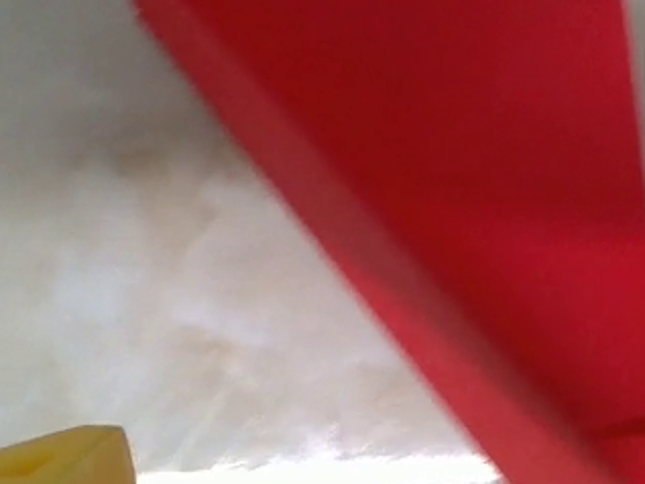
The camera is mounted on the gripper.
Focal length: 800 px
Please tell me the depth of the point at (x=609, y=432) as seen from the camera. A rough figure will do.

161 millimetres

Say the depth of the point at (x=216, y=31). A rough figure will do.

143 millimetres

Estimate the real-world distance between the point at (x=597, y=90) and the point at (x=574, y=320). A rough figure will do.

46 millimetres

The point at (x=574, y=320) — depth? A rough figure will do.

157 millimetres

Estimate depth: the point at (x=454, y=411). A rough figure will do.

163 millimetres

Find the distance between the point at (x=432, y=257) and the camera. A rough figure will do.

153 millimetres

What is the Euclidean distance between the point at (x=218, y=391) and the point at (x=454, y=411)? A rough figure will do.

47 millimetres

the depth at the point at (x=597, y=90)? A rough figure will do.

147 millimetres

